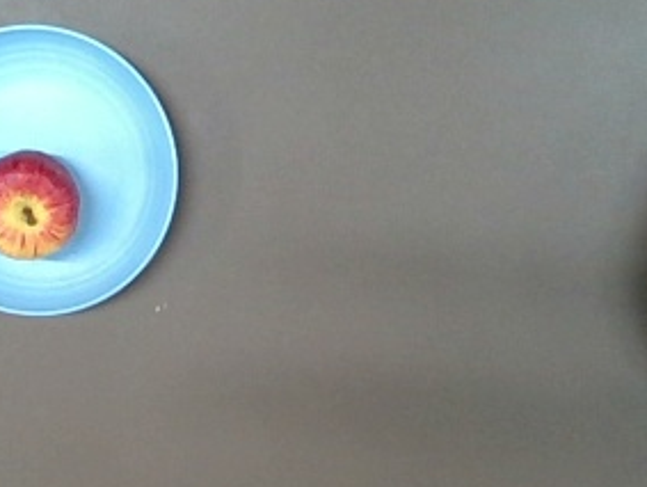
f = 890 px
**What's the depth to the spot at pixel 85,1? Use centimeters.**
60.3

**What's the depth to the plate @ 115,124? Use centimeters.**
61.0

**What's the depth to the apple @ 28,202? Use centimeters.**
55.6

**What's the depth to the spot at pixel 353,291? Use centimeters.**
65.5

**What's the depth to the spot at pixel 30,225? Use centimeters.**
55.9

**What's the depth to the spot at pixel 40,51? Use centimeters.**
59.2

